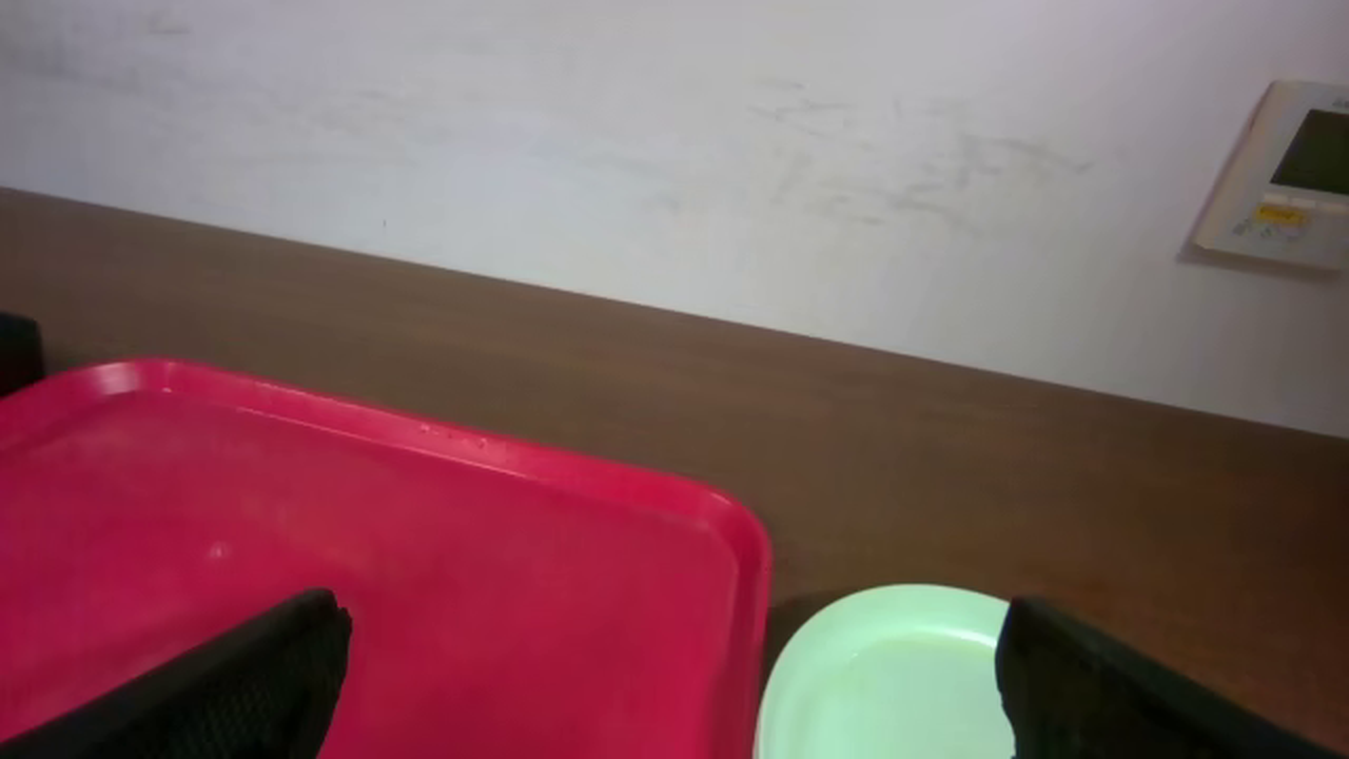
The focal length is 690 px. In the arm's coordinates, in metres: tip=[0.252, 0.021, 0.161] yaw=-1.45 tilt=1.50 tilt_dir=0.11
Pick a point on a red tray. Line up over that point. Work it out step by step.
Red tray: at (544, 572)
Where the gripper would land: below the image
Error right in the image ≈ -0.039 m
Error up in the image ≈ 0.175 m
Image right, in the arm's axes = (cos(yaw), sin(yaw)) = (cos(-1.45), sin(-1.45)) = (0.121, -0.993)
Image up, in the arm's axes = (-sin(yaw), cos(yaw)) = (0.993, 0.121)
Move = error right × image right + error up × image up = -0.039 × (0.121, -0.993) + 0.175 × (0.993, 0.121) = (0.169, 0.060) m
Goal = tip + move = (0.252, 0.021) + (0.169, 0.060) = (0.421, 0.081) m
Distance to move = √(0.169² + 0.060²) = 0.179 m
Lined up before the move (within 0.02 m)? 0.179 ≥ 0.02, so no
